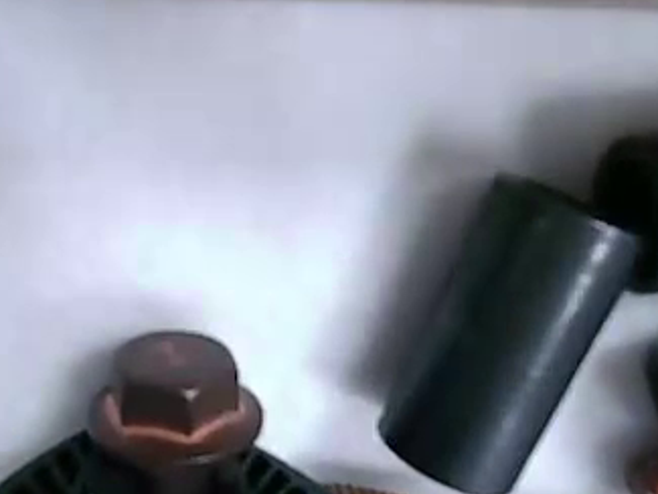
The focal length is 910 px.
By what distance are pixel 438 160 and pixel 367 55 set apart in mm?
16

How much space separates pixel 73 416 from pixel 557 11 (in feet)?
0.257

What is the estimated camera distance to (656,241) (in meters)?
0.108

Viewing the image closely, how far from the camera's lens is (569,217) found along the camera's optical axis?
0.349ft

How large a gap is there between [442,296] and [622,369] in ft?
0.092

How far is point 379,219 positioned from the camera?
11.8cm

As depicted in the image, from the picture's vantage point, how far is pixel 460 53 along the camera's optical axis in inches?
4.49

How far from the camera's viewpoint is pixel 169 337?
0.114 meters

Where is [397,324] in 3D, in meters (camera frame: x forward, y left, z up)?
(0.122, -0.009, -0.010)

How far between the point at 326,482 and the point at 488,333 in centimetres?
3.4

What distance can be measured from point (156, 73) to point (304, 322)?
0.037 metres

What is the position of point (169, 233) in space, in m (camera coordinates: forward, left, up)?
(0.115, 0.020, 0.002)

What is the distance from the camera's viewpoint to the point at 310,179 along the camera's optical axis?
11.6cm

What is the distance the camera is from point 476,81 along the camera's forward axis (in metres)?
0.115

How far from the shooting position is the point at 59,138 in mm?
110

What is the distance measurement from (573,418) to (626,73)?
0.148 feet

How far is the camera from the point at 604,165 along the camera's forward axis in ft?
0.382

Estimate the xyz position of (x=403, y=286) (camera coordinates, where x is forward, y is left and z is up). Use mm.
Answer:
(121, -10, -5)
